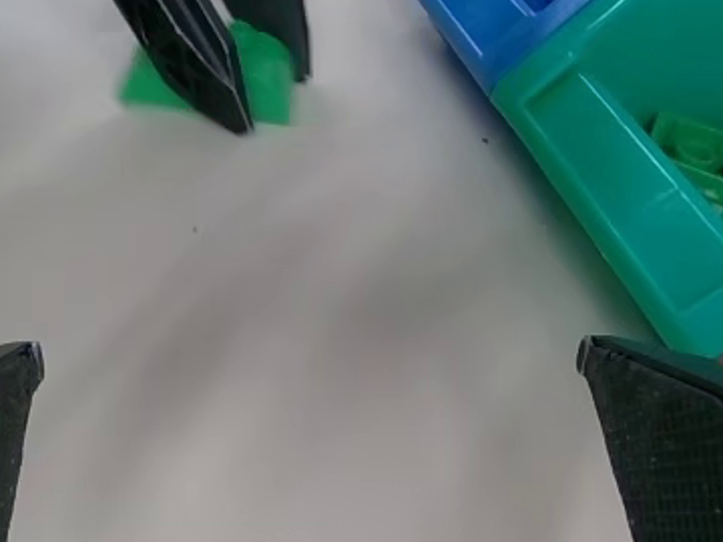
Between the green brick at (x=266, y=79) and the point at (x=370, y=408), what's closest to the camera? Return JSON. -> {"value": "point at (x=370, y=408)"}
